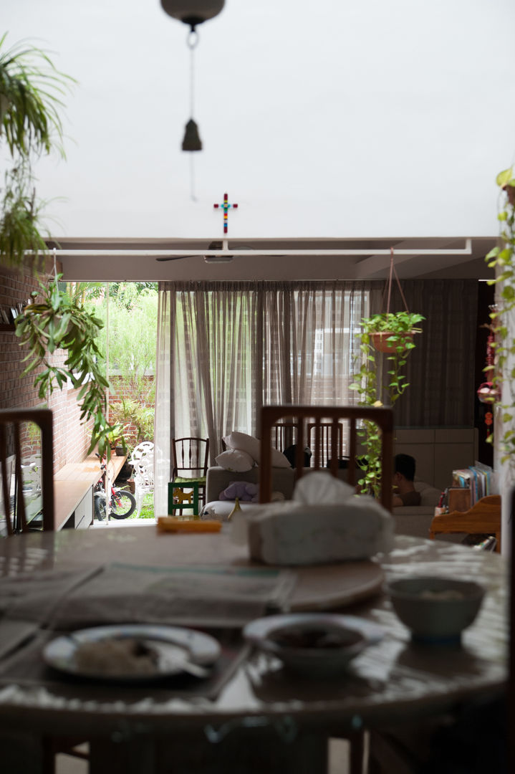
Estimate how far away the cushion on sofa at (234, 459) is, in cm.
637.1
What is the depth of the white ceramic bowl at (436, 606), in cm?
118.2
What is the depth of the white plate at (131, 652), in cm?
114.1
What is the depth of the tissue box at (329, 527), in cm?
150.0
